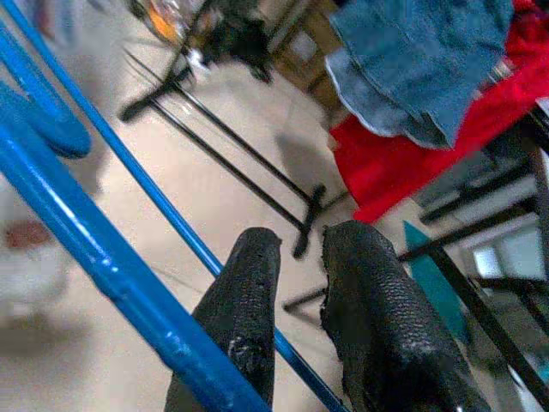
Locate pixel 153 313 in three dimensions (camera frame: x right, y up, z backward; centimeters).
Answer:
(-1.7, -1.5, -4.8)

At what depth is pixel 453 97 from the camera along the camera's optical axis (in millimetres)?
683

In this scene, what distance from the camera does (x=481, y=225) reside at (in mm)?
587

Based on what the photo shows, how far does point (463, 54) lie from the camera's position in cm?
70.1

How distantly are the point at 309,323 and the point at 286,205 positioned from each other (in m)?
0.38

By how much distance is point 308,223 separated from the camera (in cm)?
111.7

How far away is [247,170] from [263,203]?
0.12 metres

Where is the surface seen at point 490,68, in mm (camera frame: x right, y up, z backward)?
(422, 264, -676)

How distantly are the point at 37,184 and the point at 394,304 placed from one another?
59 mm

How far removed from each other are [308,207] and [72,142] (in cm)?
111.5

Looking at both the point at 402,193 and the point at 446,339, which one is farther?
the point at 402,193

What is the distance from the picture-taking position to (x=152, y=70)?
1.06 metres

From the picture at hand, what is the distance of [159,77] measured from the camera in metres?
1.07

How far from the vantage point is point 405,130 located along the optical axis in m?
0.81

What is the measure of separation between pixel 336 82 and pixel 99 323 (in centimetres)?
76.3

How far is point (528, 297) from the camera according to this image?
1.795 feet

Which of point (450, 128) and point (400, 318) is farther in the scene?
point (450, 128)

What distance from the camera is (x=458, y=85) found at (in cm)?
68.8

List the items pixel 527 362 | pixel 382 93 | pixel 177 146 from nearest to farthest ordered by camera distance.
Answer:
pixel 527 362, pixel 382 93, pixel 177 146

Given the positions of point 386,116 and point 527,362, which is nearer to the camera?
point 527,362

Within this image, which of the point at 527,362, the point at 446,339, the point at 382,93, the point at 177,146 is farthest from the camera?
the point at 177,146

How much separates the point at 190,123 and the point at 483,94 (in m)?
0.78

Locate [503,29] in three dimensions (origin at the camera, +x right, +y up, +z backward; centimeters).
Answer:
(44.1, 33.5, -66.9)
